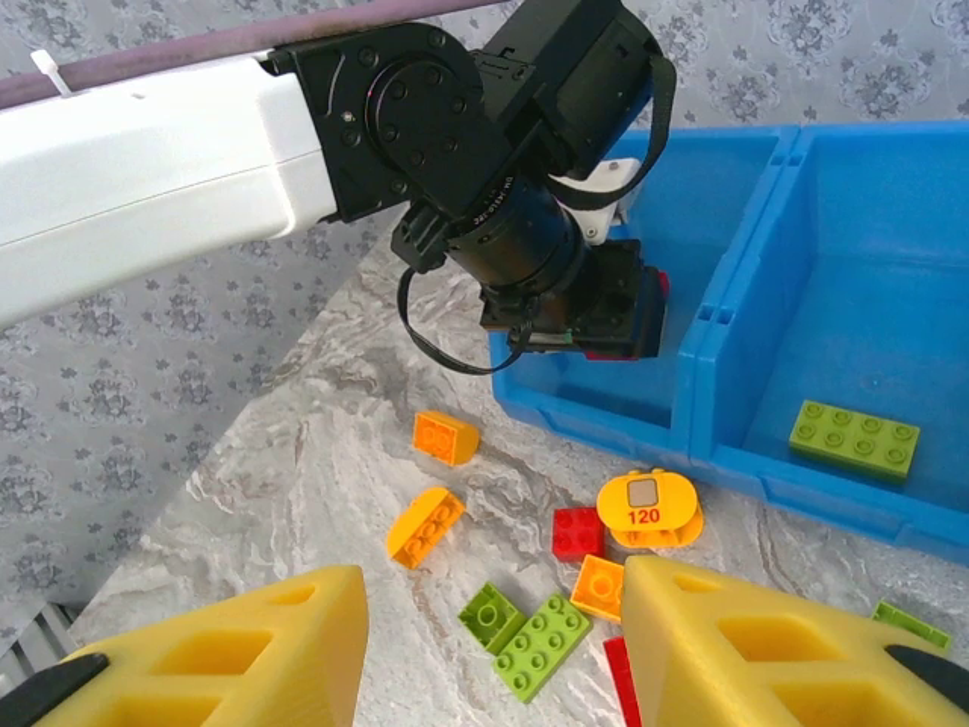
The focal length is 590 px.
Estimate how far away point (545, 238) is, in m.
0.28
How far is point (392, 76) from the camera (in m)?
0.19
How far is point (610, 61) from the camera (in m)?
0.25
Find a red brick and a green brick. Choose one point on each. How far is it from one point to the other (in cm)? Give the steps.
Red brick: pixel (579, 533), depth ≈ 39.6 cm
Green brick: pixel (854, 438), depth ≈ 35.5 cm
Gap in the image plane ≈ 17.5 cm
Depth gap = 39.6 − 35.5 = 4.1 cm
Distance = √(gap in the image plane² + depth gap²) = √(17.5² + 4.1²) = 18.0 cm
